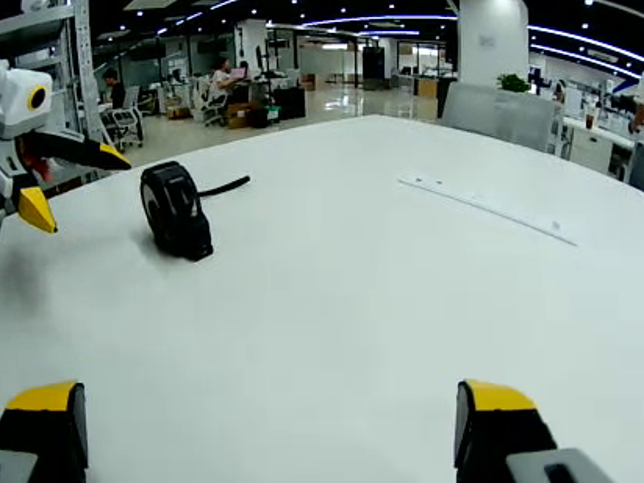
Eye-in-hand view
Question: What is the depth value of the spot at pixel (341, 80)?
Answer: The spot at pixel (341, 80) lies at roughly 587.1 cm from the camera.

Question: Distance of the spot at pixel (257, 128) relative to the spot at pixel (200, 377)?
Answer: The spot at pixel (257, 128) lies at a distance from the spot at pixel (200, 377) of about 473.5 cm.

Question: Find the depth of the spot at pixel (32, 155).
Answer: In this image, the depth of the spot at pixel (32, 155) is roughly 25.3 cm.

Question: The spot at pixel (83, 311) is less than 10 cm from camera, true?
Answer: No.

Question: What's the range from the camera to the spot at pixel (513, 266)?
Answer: The spot at pixel (513, 266) sits 31.2 cm from the camera.

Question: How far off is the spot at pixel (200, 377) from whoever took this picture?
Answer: From the viewpoint of this photo, the spot at pixel (200, 377) is 19.4 cm away.

